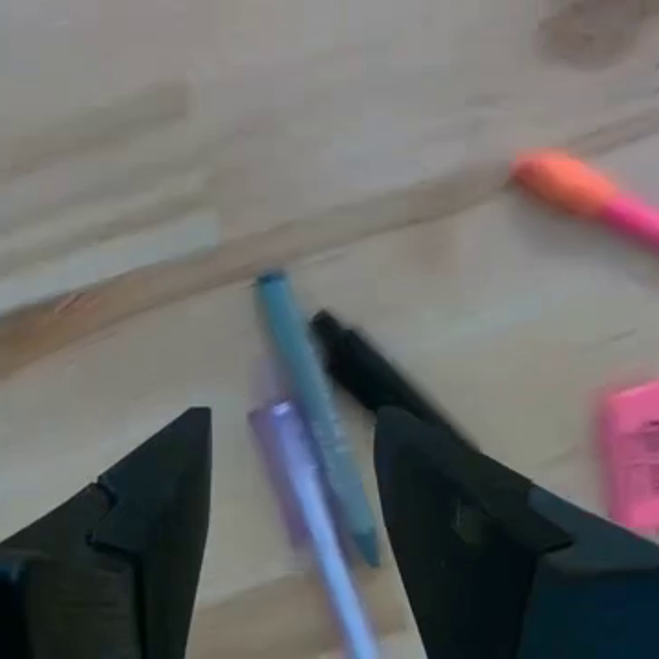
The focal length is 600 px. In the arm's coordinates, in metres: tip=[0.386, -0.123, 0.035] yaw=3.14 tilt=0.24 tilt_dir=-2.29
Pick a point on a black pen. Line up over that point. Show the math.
Black pen: at (365, 374)
Going straight down, the gripper lands at: (260, 378)
Gap right in the image ≈ 0.027 m
Gap up in the image ≈ 0.001 m
Image right, in the arm's axes = (cos(yaw), sin(yaw)) = (cos(3.14), sin(3.14)) = (-1.000, 0.002)
Image up, in the arm's axes = (-sin(yaw), cos(yaw)) = (-0.002, -1.000)
Move = gap right * image right + gap up * image up = 0.027 * (-1.000, 0.002) + 0.001 * (-0.002, -1.000) = (-0.027, -0.001) m
Goal = tip + move = (0.386, -0.123) + (-0.027, -0.001) = (0.359, -0.124) m
Distance to move = sqrt((-0.027)^2 + (-0.001)^2) = 0.027 m
Lined up already (within 0.02 m)? 0.027 >= 0.02, so no
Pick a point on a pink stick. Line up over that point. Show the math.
Pink stick: at (625, 211)
Going straight down, the gripper lands at: (260, 378)
Gap right in the image ≈ 0.096 m
Gap up in the image ≈ 0.042 m
Image right, in the arm's axes = (cos(yaw), sin(yaw)) = (cos(3.14), sin(3.14)) = (-1.000, 0.002)
Image up, in the arm's axes = (-sin(yaw), cos(yaw)) = (-0.002, -1.000)
Move = gap right * image right + gap up * image up = 0.096 * (-1.000, 0.002) + 0.042 * (-0.002, -1.000) = (-0.096, -0.042) m
Goal = tip + move = (0.386, -0.123) + (-0.096, -0.042) = (0.290, -0.165) m
Distance to move = sqrt((-0.096)^2 + (-0.042)^2) = 0.105 m
Lined up already (within 0.02 m)? 0.105 >= 0.02, so no
